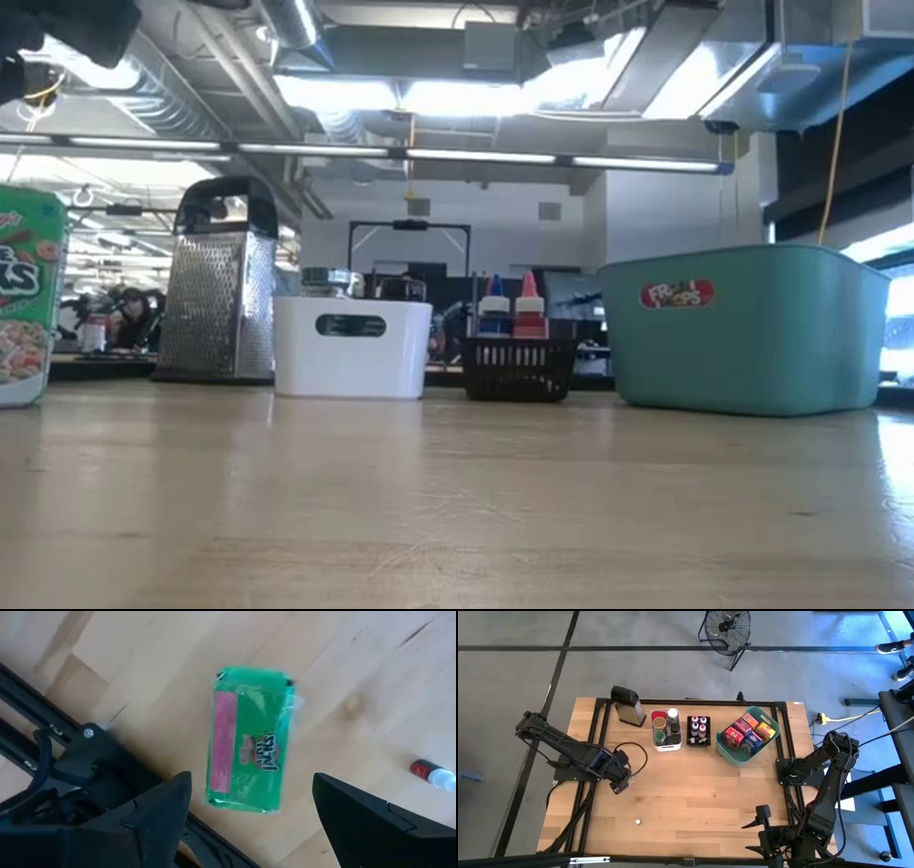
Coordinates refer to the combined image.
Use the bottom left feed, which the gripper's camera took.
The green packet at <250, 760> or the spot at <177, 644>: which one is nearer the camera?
green packet at <250, 760>
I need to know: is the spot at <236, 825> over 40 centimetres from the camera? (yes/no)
no
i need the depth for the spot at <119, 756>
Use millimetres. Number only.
235
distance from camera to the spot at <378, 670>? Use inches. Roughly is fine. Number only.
9
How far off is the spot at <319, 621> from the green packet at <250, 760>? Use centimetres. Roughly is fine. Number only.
17
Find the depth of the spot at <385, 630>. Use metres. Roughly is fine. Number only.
0.21
